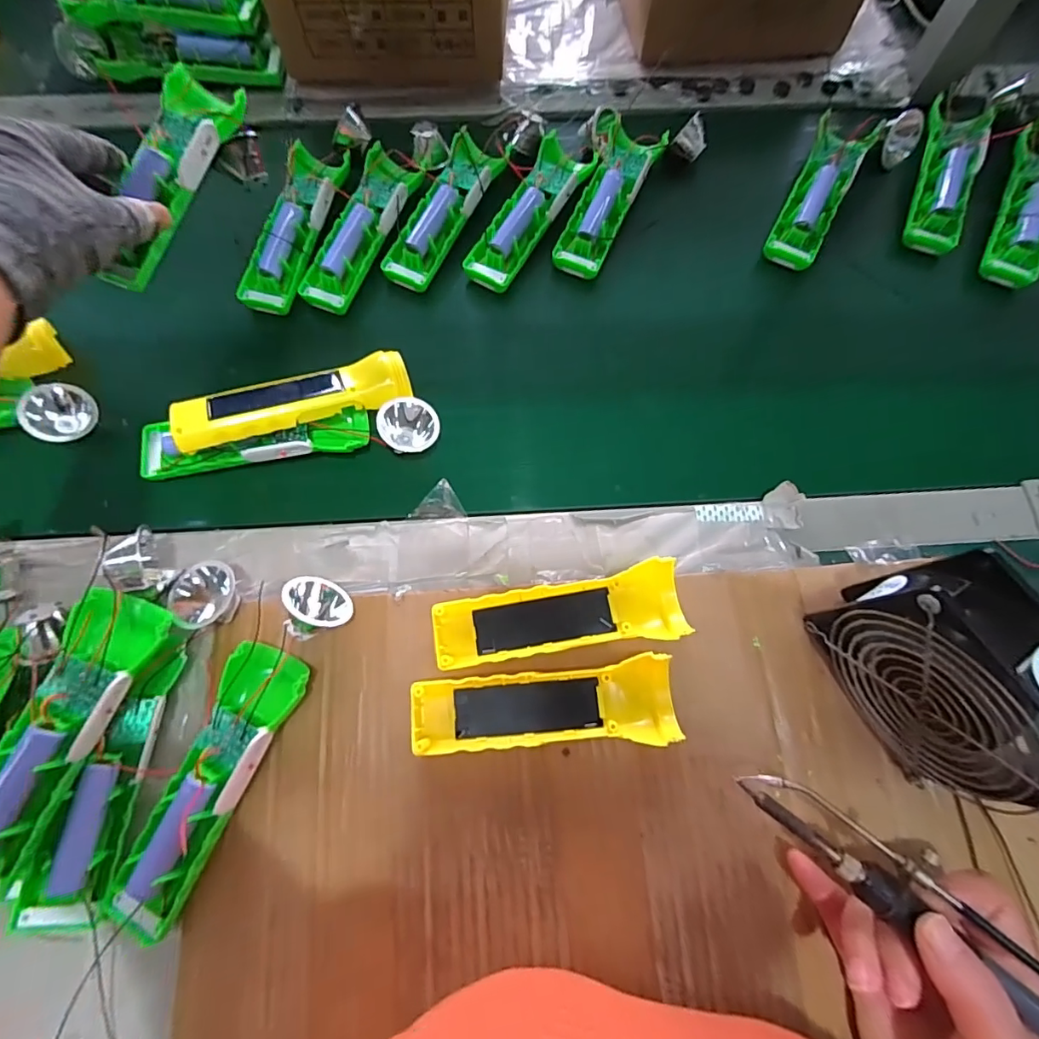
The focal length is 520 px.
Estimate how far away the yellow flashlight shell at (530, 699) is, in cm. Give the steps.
Edges: (410, 711), (673, 699)
True span ≈ 16.5 cm
Apparent span = √((673 − 410)² + (711 − 699)²) = 263 px
Distance = focal length × true span / apparent span = 520 × 16.5 / 263 = 32.6 cm
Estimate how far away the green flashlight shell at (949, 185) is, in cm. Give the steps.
Edges: (948, 96), (913, 250)
True span ≈ 14.9 cm
Apparent span = √((948 − 913)² + (250 − 96)²) = 158 px
Distance = focal length × true span / apparent span = 520 × 14.9 / 158 = 49.0 cm
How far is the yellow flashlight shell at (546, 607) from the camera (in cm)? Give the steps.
Edges: (432, 630), (678, 596)
True span ≈ 16.4 cm
Apparent span = √((678 − 432)² + (630 − 596)²) = 248 px
Distance = focal length × true span / apparent span = 520 × 16.4 / 248 = 34.4 cm
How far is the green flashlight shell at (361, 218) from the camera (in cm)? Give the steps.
Edges: (396, 163), (312, 307)
True span ≈ 14.4 cm
Apparent span = √((396 − 312)² + (307 − 163)²) = 167 px
Distance = focal length × true span / apparent span = 520 × 14.4 / 167 = 44.8 cm
